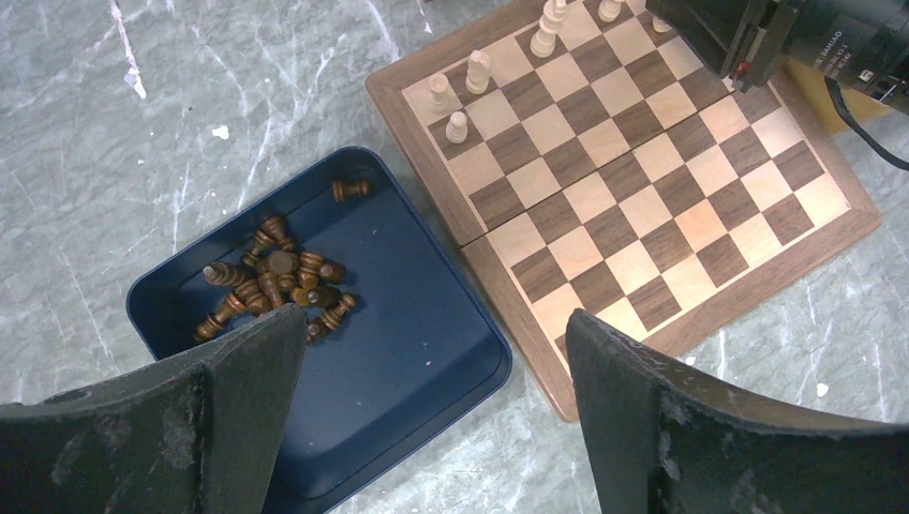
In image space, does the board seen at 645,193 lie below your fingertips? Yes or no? No.
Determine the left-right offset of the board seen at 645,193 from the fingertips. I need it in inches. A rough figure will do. My estimate is 6 in to the right.
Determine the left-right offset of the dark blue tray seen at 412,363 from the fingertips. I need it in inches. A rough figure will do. My estimate is 1 in to the left.
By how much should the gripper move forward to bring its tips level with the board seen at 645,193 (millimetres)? Close to 172 mm.
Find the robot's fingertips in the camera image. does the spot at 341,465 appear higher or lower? In the camera image, the spot at 341,465 appears lower than the robot's fingertips.
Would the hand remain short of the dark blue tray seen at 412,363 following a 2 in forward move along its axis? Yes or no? Yes
